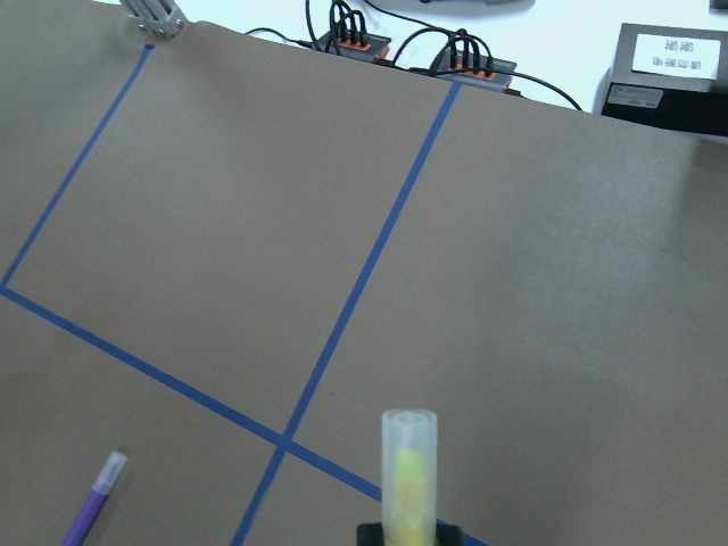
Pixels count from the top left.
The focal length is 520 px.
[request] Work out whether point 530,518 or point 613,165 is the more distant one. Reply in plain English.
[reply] Between point 613,165 and point 530,518, the one that lies farther from the camera is point 613,165.
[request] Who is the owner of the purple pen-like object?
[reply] The photo cannot show this.
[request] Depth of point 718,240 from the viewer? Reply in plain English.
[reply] The camera is separated from point 718,240 by 44.2cm.
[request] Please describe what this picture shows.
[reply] The picture shows a brown surface with blue lines, a purple pen-like object at the lower left, a pale cylindrical object with yellow inside at the bottom, and black cables and a black box with a white label along the far edge.
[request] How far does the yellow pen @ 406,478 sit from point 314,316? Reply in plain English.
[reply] The straight-line distance between point 314,316 and the yellow pen @ 406,478 is 35.4cm.
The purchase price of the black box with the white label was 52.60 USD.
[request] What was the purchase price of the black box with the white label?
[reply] 52.60 USD
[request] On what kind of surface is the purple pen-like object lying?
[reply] It is lying on a flat brown surface marked with blue lines.
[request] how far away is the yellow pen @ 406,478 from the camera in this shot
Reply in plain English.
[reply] The yellow pen @ 406,478 sits 15.4cm from the camera.
